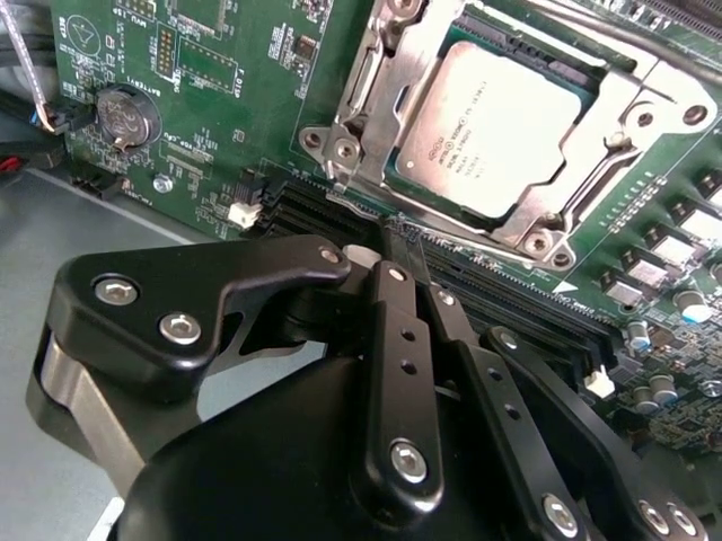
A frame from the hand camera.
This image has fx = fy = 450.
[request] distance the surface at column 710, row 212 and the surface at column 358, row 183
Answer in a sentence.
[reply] The surface at column 710, row 212 and the surface at column 358, row 183 sit about 10.5 cm from each other.
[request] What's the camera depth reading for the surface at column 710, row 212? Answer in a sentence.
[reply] The surface at column 710, row 212 is at a depth of 12.6 cm.
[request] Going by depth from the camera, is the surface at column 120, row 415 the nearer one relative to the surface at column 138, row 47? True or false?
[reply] true
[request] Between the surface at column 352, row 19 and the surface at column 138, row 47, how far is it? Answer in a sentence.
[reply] Measured in 3D, the distance from the surface at column 138, row 47 to the surface at column 352, row 19 is 7.5 cm.
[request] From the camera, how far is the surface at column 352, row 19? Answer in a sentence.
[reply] From the lens, the surface at column 352, row 19 is about 12.4 cm away.
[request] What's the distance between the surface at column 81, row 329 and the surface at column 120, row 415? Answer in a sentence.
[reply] The actual distance between the surface at column 81, row 329 and the surface at column 120, row 415 is close to 1.4 cm.
